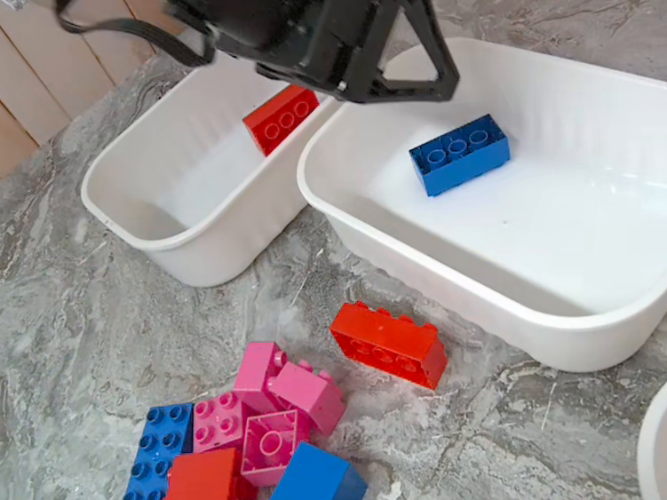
- I need the actual distance from the surface at (62, 43) to the surface at (324, 288), not the on-screen one. Use m. Return JSON.
- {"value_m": 0.524}
- I need the actual distance from the surface at (2, 481) to the surface at (237, 295), not the on-screen one. Use m. Return JSON.
- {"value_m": 0.194}
- I need the actual distance from the surface at (450, 218) to the surface at (182, 305), not the on-screen one. Use m. Return JSON.
- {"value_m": 0.209}
- i need the depth for the surface at (182, 305)
Use m. Return JSON.
- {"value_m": 0.458}
- So is the surface at (284, 323) further from the camera than 0.2 metres, would you say? Return JSON.
- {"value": true}
- Give the depth of the surface at (237, 295) relative to the camera. Use m. Return JSON.
- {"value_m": 0.443}
